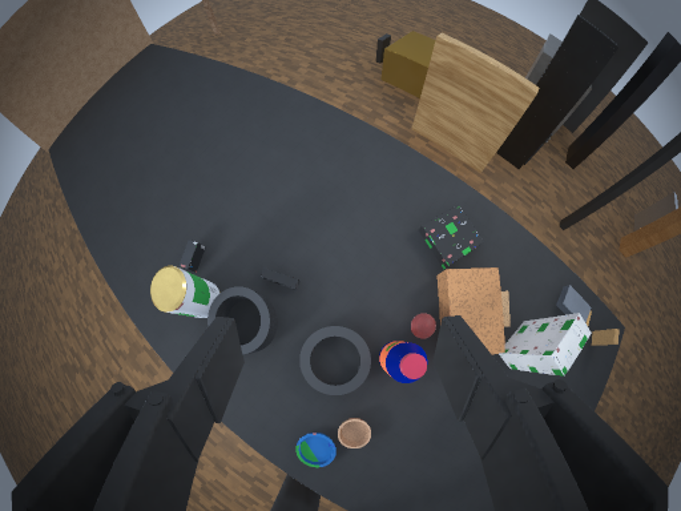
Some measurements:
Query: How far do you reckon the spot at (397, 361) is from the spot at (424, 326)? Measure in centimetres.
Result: 10 centimetres
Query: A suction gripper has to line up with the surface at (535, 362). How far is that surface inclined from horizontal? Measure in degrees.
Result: 90°
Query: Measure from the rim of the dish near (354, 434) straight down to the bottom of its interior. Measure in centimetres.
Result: 2 centimetres
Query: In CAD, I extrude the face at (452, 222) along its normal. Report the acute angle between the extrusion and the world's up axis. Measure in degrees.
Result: 0°
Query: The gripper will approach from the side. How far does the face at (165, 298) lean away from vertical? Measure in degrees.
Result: 90°
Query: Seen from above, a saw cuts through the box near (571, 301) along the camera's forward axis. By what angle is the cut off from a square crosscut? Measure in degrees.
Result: 39°
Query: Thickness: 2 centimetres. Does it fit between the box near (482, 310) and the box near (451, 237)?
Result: no
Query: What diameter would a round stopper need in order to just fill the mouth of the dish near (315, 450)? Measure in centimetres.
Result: 5 centimetres
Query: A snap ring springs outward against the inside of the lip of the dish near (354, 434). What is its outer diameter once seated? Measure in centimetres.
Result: 5 centimetres
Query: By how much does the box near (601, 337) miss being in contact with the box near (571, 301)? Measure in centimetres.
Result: 5 centimetres
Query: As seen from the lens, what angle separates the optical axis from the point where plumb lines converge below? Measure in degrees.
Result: 16°
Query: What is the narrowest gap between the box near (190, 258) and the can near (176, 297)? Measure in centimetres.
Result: 2 centimetres
